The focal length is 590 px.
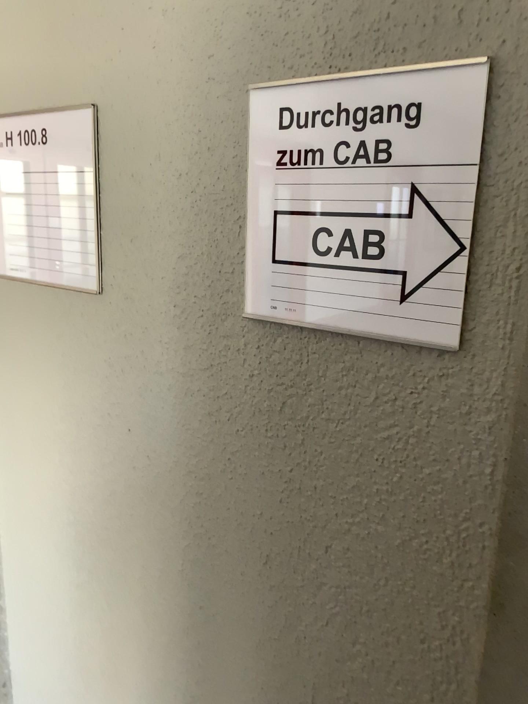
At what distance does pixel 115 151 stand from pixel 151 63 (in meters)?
0.10

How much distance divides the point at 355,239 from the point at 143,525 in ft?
1.48

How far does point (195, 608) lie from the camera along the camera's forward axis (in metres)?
0.70

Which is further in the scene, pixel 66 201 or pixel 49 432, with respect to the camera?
pixel 49 432

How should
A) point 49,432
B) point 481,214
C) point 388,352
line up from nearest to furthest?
point 481,214, point 388,352, point 49,432

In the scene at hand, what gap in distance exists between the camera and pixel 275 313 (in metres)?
0.56

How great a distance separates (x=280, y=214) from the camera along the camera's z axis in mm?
544

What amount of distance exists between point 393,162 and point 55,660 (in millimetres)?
880

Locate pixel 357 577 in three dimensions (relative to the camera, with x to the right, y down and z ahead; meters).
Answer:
(0.09, 0.22, 0.56)

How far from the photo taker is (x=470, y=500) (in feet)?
1.57

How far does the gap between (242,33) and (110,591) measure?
0.70 metres

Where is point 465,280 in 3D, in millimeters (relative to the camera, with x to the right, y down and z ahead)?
(155, -49, 453)

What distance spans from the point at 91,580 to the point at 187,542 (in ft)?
0.73

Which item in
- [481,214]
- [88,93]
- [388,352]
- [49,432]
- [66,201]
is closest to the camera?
[481,214]

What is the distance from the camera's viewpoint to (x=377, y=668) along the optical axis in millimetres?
557

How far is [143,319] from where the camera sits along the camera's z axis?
0.68m

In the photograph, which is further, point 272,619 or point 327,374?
point 272,619

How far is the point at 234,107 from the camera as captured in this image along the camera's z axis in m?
0.56

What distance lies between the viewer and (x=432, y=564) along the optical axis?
51 centimetres

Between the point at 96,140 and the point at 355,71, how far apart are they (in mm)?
330

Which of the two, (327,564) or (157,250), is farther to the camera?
(157,250)

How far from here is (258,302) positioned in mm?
575

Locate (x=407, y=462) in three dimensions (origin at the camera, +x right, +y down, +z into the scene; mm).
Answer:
(125, 102, 511)
